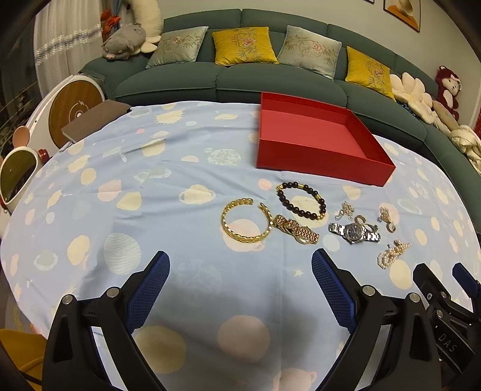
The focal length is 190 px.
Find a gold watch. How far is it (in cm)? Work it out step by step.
Pixel: (296, 230)
Endpoints: (275, 216), (316, 243)
Span in pixels = √((316 − 275)² + (243 − 216)²) = 49 px
True span ≈ 5.6 cm
Depth = focal length × true span ÷ span in pixels = 190 × 5.6 ÷ 49 = 21.7 cm
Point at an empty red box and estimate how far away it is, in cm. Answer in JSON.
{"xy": [313, 132], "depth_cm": 36.5}
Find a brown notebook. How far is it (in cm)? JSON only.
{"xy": [95, 119], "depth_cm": 37.3}
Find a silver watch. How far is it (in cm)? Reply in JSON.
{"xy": [355, 233], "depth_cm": 19.4}
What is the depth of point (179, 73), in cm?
83.2
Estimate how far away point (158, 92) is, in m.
0.846
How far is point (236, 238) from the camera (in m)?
0.196
